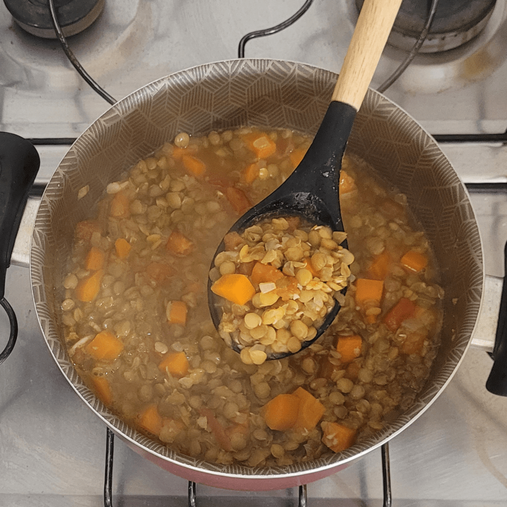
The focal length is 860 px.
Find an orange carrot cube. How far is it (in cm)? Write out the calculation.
Location: (234, 288)
Endpoints: (213, 283), (254, 292)
Size in the image = √((254 - 213)² + (292 - 283)²) = 42 px
True size ≈ 1.9 cm
Distance = focal length × true size / size in the image = 860 × 1.9 / 42 = 38.9 cm
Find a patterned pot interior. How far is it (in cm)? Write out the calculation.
Location: (261, 108)
Endpoints: (51, 181), (477, 239)
Size in the image = √((477 - 51)² + (239 - 181)²) = 430 px
True size ≈ 21.0 cm
Distance = focal length × true size / size in the image = 860 × 21.0 / 430 = 42.0 cm
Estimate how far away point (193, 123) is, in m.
0.453
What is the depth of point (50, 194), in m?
0.394
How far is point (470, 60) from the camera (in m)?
0.471
